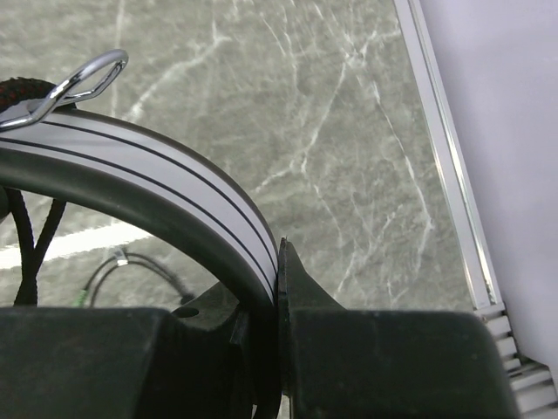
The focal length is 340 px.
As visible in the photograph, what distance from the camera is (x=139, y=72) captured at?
423mm

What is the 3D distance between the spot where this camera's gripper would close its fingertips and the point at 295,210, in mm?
282

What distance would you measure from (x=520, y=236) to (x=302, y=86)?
345mm

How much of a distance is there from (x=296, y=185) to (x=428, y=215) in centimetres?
18.1

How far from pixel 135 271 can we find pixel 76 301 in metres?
0.07

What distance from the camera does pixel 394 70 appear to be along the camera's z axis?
470 mm

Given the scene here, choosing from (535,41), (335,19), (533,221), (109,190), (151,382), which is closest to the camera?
(151,382)

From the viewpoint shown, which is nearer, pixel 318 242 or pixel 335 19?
pixel 318 242

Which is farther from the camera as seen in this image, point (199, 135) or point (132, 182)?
point (199, 135)

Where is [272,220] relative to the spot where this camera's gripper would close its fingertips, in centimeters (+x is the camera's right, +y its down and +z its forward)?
(-1.1, -0.3, 27.7)

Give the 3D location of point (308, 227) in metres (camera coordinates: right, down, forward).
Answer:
(0.029, 0.025, 0.431)

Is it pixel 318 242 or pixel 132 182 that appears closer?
pixel 132 182

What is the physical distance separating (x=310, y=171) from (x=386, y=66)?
0.605ft

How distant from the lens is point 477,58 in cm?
44.6

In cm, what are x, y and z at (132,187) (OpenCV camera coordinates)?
(-3.2, -0.4, 7.2)

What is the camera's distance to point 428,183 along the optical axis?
0.46 meters

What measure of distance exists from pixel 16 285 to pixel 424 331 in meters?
0.47

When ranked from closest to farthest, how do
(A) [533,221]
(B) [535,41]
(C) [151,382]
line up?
(C) [151,382]
(B) [535,41]
(A) [533,221]

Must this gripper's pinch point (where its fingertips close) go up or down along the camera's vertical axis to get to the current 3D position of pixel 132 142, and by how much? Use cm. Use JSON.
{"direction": "up", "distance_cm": 3.4}

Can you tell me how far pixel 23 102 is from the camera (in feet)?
0.24

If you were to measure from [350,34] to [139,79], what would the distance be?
0.933ft

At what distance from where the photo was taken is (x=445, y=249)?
45.3 centimetres

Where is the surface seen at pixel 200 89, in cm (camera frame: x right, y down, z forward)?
(-10.6, -14.9, 43.1)

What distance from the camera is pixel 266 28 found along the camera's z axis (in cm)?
45.1

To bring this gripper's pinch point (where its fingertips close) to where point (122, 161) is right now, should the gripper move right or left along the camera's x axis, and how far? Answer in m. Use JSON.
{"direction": "left", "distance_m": 0.031}

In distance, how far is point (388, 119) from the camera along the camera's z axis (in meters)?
0.46

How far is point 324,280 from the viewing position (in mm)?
427
